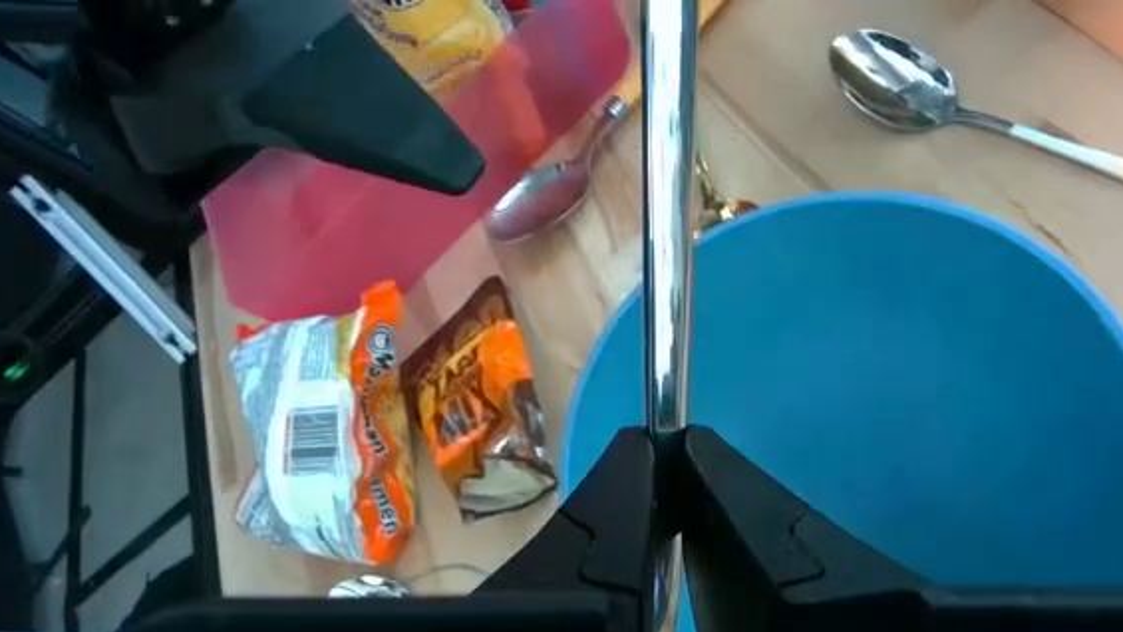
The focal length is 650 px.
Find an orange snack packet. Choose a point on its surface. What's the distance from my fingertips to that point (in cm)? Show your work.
Where the fingertips would meet: pixel (678, 463), depth: about 10.9 cm
Orange snack packet: pixel (328, 495), depth: about 27.8 cm
Forward = object depth - fingertip depth = 27.8 - 10.9 = 16.9 cm
Right of the fingertips: about -13.4 cm
Down from the fingertips: about 4.3 cm
Distance = sqrt(forward^2 + right^2 + down^2) = sqrt(16.9^2 + (-13.4)^2 + 4.3^2) = 22.0 cm
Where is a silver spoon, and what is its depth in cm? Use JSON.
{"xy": [541, 199], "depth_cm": 32.4}
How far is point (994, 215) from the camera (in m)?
0.234
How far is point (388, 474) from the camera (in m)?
0.298
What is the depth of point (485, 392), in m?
0.286
